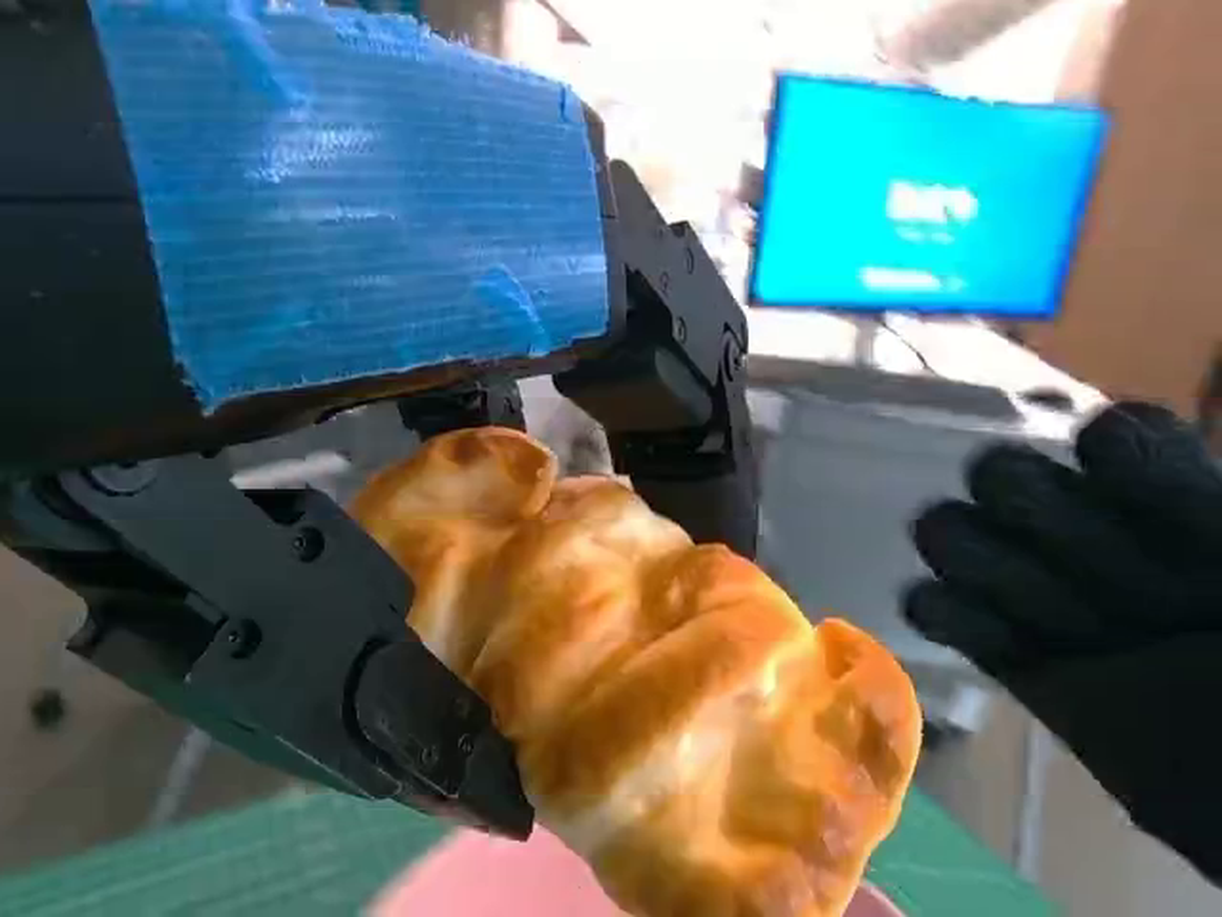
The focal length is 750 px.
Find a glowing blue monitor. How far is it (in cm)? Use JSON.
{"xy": [913, 199], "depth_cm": 114.0}
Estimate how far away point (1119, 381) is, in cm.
299.1
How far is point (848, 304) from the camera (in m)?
1.202
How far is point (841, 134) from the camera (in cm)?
110.0
